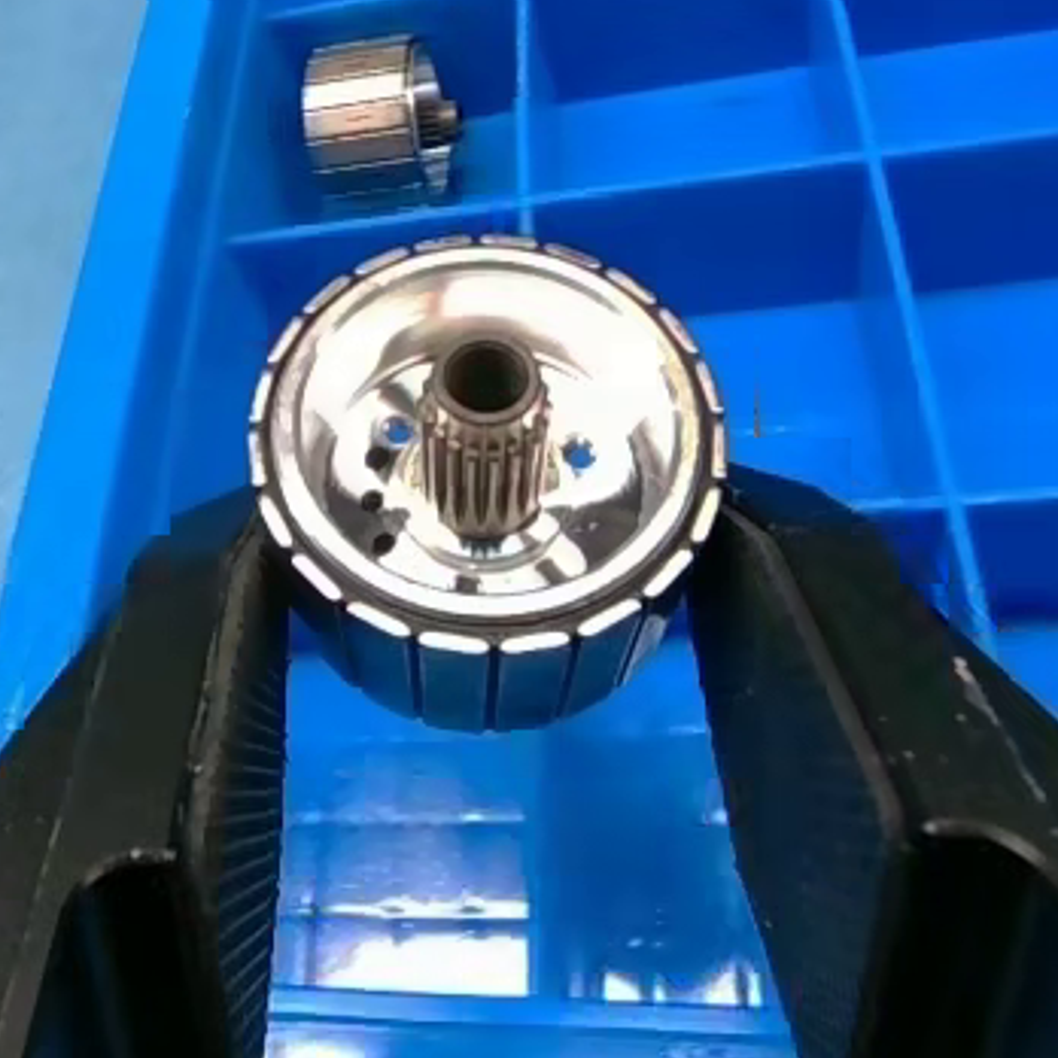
the roller at pixel (487, 478) physical width: 4 cm
the roller at pixel (487, 478) depth (from camera): 9 cm
